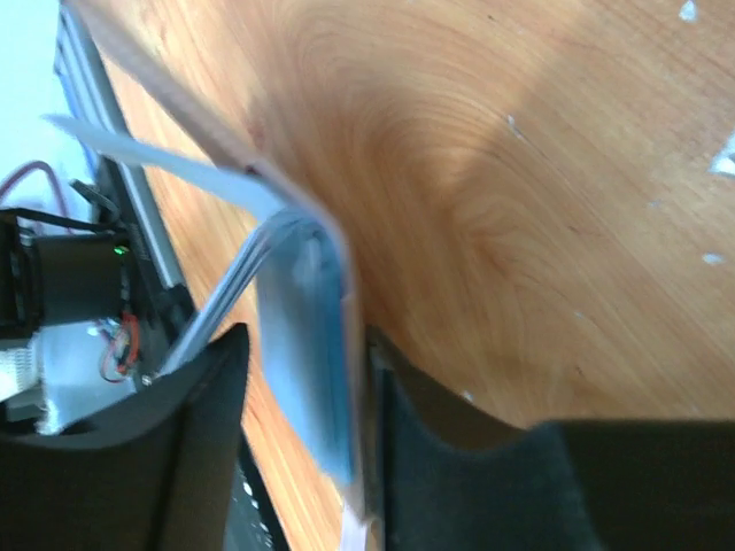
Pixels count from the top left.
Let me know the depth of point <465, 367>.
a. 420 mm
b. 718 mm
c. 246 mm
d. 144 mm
d

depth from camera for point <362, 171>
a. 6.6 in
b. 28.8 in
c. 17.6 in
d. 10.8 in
a

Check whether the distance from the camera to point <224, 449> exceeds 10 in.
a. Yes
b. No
b

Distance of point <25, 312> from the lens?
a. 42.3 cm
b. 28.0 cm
b

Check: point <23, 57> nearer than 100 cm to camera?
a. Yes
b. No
a

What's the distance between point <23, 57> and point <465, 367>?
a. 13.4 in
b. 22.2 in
b

